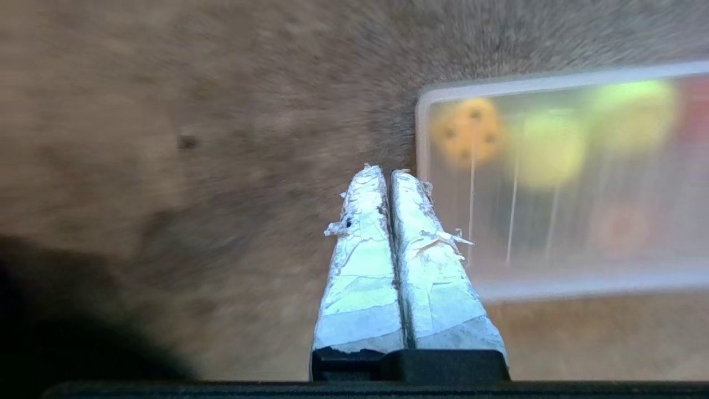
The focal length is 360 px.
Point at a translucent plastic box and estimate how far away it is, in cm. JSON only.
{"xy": [565, 155], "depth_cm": 27.9}
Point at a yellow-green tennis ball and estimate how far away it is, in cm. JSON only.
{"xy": [633, 107], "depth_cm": 25.8}
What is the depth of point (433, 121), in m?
0.272
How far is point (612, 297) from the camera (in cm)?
41.8
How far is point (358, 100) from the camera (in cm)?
31.6
